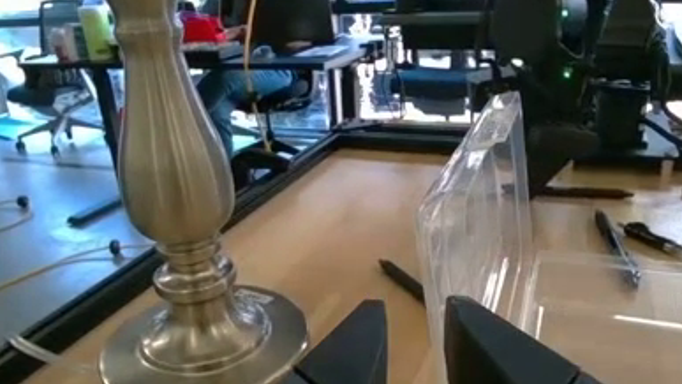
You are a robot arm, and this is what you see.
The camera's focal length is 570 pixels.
Question: i need the depth for the spot at [103, 251]
I need it in centimetres. Leave out the unit.
Answer: 268

Question: i need the depth for the spot at [2, 7]
I need it in centimetres. Leave out the unit.
Answer: 479

Question: i need the depth for the spot at [212, 23]
I need it in centimetres. Leave out the unit.
Answer: 257

Question: i need the depth for the spot at [252, 154]
I need it in centimetres. Leave out the unit.
Answer: 70

Question: i need the depth for the spot at [208, 25]
I need it in centimetres. Leave out the unit.
Answer: 255

Question: i need the depth for the spot at [259, 14]
I need it in centimetres. Leave out the unit.
Answer: 255

Question: From where this photo was taken, how far away is the spot at [251, 16], in centimetres? Leave out the unit.
Answer: 233

Question: What is the direct line distance between the spot at [212, 23] and the spot at [208, 25], in centimetres? Leave out the unit.
Answer: 3

